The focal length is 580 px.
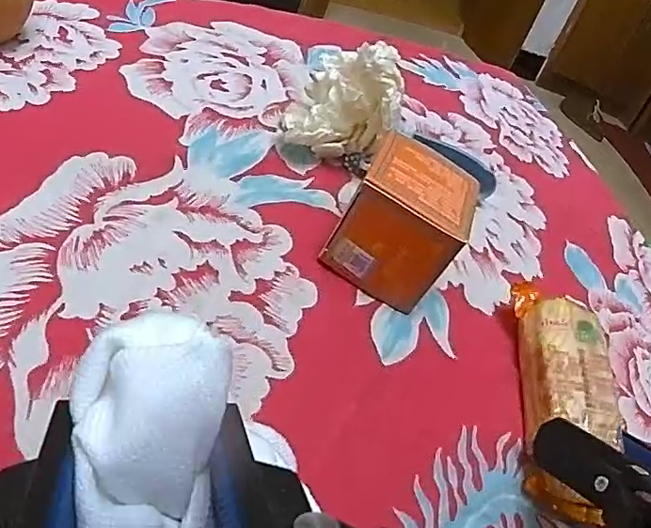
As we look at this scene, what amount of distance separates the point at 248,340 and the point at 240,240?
0.05 m

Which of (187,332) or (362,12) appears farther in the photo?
(362,12)

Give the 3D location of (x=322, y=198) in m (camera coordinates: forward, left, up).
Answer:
(0.262, 0.001, 0.029)

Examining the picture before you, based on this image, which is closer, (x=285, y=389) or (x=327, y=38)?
(x=285, y=389)

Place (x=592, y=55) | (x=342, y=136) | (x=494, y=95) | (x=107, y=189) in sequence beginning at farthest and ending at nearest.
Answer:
(x=592, y=55), (x=494, y=95), (x=342, y=136), (x=107, y=189)

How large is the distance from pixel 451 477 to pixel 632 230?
0.981ft

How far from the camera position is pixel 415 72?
1.365 ft

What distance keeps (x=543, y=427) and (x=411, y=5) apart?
2582mm

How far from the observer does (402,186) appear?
0.21 m

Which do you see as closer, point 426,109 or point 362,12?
point 426,109

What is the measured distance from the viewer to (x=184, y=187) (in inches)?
9.18

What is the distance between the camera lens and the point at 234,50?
334 mm

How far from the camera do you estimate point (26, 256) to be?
0.18 meters

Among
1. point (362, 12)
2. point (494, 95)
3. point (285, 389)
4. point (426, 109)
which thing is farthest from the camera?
point (362, 12)

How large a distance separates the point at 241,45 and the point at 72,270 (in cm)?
21.5

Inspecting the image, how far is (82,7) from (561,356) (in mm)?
329

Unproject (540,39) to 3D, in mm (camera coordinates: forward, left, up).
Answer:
(2212, -964, 913)

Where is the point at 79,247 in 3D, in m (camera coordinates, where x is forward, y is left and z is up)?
(0.190, 0.086, 0.006)

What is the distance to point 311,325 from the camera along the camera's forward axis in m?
0.21

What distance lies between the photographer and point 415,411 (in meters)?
0.20

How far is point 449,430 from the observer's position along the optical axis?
20.3cm

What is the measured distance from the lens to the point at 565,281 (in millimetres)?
305

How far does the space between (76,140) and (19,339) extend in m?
0.11
